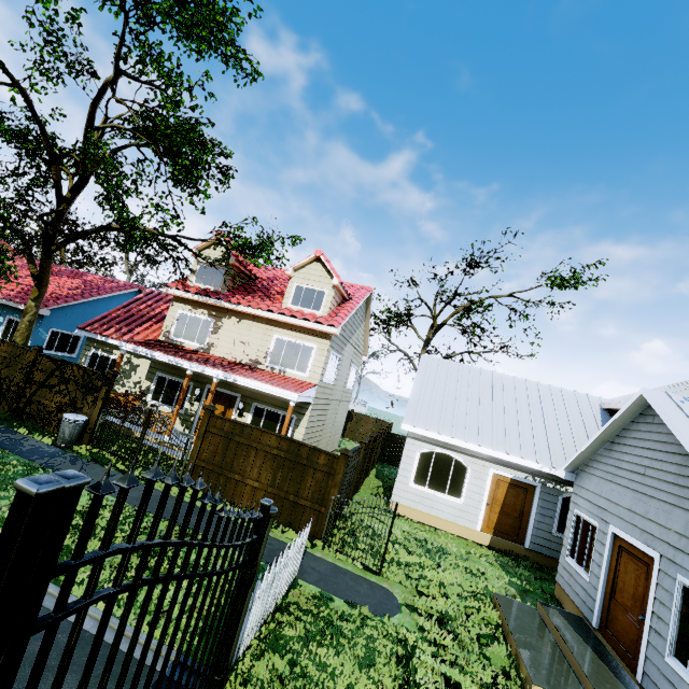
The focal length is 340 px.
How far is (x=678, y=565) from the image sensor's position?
596 cm

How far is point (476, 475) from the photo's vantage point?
12695 mm

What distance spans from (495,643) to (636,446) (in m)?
5.24

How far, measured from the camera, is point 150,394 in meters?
15.6

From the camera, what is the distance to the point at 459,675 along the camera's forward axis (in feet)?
19.7

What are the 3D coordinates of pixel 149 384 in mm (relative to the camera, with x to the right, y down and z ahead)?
(-8902, 1839, 15695)

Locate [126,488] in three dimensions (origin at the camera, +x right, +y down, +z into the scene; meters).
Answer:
(-1.30, 0.86, 2.06)

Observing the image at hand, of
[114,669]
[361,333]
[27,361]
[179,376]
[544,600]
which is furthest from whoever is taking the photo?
[361,333]

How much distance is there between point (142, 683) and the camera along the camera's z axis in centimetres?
444

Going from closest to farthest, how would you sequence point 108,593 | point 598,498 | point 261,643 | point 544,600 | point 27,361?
point 108,593
point 261,643
point 598,498
point 544,600
point 27,361

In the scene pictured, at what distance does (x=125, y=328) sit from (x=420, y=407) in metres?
15.1

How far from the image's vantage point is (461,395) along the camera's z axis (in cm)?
1455

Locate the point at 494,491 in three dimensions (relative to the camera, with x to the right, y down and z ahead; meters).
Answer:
(5.47, 5.35, 12.55)

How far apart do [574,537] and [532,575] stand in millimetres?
2198

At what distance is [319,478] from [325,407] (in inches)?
262

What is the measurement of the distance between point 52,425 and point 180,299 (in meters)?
6.97

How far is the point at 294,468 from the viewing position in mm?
9750

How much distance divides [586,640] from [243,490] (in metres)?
8.67

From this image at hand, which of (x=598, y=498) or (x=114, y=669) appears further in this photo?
(x=598, y=498)

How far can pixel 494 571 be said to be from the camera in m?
10.4

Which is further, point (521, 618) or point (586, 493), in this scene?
point (586, 493)

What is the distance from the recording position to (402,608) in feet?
24.7
